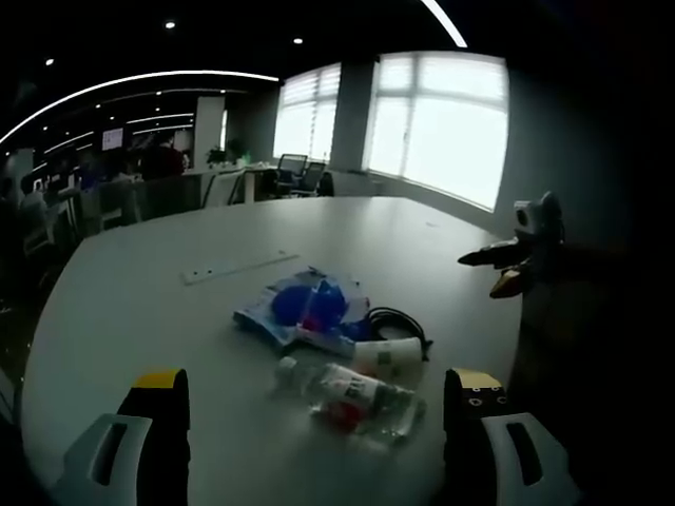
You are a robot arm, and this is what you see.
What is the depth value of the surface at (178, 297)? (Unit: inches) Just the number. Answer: 14.1
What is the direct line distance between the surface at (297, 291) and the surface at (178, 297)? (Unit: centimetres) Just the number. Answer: 24.1
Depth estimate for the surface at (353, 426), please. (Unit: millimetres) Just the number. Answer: 207
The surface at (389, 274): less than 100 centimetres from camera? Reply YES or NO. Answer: YES
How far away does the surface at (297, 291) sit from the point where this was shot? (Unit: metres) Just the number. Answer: 0.394
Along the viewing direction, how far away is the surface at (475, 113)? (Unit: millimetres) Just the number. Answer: 1371
